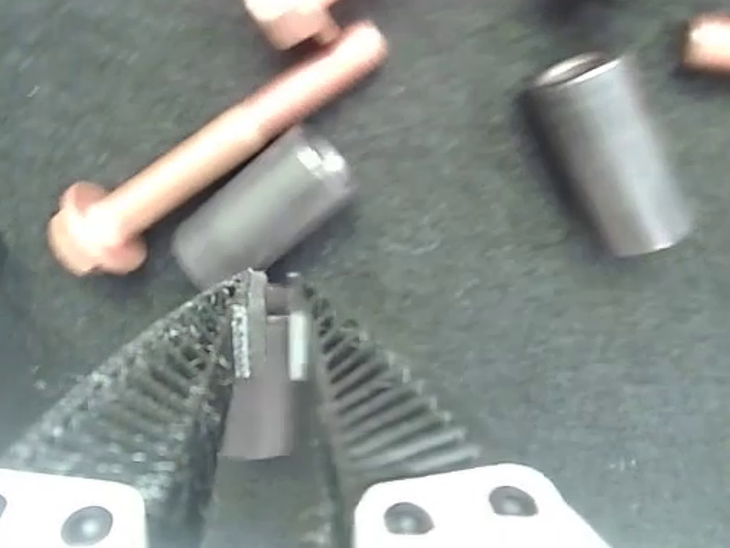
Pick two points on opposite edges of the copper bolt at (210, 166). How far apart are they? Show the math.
True size: about 7.3 cm
Endpoints: (55, 255), (348, 87)
Size in the image = sqrt((348 - 55)^2 + (255 - 87)^2) = 338 px
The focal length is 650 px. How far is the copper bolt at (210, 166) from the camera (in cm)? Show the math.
Depth = focal length * true size / size in the image = 650 * 7.3 / 338 = 14.0 cm
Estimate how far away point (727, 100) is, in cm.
12.2
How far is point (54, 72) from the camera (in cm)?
14.4
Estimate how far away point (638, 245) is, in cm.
11.9
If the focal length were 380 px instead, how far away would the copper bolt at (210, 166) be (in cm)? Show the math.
Depth = focal length * true size / size in the image = 380 * 7.3 / 338 = 8.2 cm
